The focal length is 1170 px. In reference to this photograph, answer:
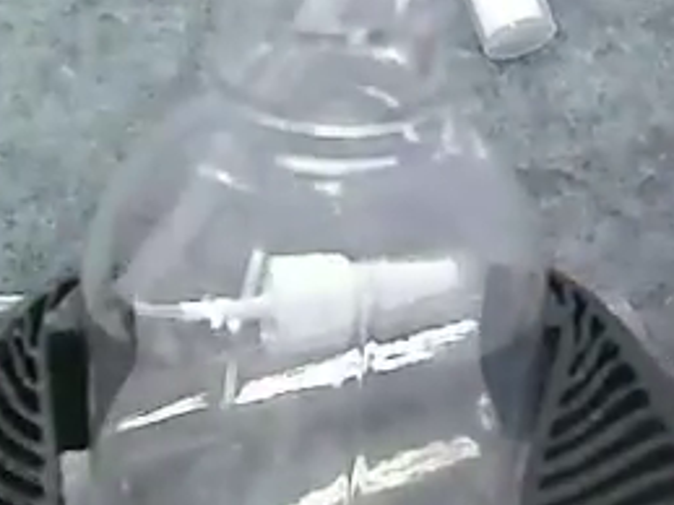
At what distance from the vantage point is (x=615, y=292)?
255mm

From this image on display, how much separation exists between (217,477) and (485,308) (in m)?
0.034

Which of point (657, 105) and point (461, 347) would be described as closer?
point (461, 347)

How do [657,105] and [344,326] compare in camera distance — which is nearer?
[344,326]

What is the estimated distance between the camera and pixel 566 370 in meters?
0.119

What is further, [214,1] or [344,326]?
[214,1]

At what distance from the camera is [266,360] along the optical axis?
12.9 centimetres

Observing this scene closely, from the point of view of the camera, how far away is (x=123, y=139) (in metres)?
0.257

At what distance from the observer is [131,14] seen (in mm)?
268

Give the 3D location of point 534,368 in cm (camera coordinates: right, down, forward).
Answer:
(2.1, 1.2, 12.6)

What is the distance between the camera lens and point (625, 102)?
0.892 feet

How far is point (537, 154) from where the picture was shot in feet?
0.869

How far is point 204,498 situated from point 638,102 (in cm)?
17.6

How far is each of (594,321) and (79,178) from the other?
0.154m

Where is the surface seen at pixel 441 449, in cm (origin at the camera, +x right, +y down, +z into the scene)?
(1.1, 2.1, 13.0)

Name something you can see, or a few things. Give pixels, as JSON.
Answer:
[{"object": "clear bottle", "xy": [310, 498]}]

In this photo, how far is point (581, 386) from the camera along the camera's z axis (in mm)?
117

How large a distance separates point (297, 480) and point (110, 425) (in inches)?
0.83
